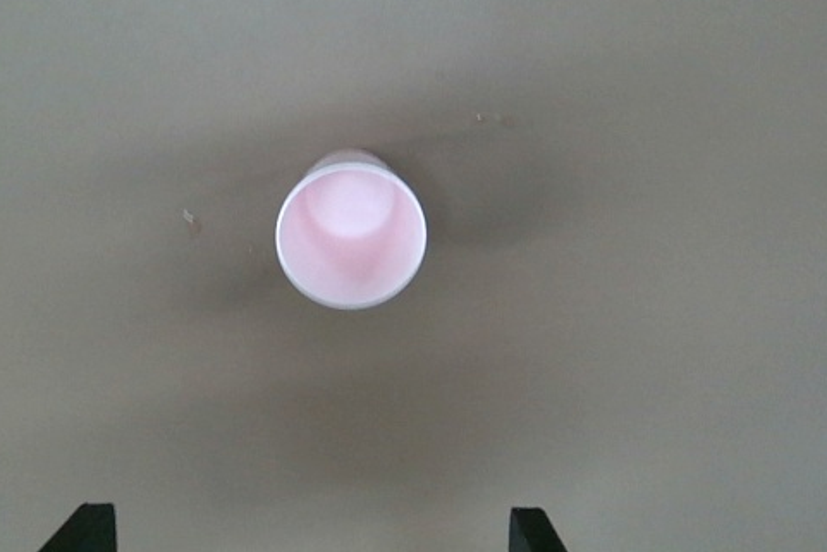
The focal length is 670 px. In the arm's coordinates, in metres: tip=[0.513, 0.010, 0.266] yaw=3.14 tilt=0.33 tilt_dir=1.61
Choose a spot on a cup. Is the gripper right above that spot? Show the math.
Cup: pixel (348, 233)
Spot straight below the gripper: (332, 198)
Error right in the picture ≈ 0.009 m
Error up in the picture ≈ -0.023 m
Picture right, in the arm's axes = (cos(yaw), sin(yaw)) = (cos(3.14), sin(3.14)) = (-1.000, 0.002)
Picture up, in the arm's axes = (-sin(yaw), cos(yaw)) = (-0.002, -1.000)
Move = error right * picture right + error up * picture up = 0.009 * (-1.000, 0.002) + (-0.023) * (-0.002, -1.000) = (-0.009, 0.023) m
Goal = tip + move = (0.513, 0.010) + (-0.009, 0.023) = (0.504, 0.033) m
Length of the move = sqrt((-0.009)^2 + 0.023^2) = 0.025 m
Lined up (within 0.02 m)? 0.025 >= 0.02, so no
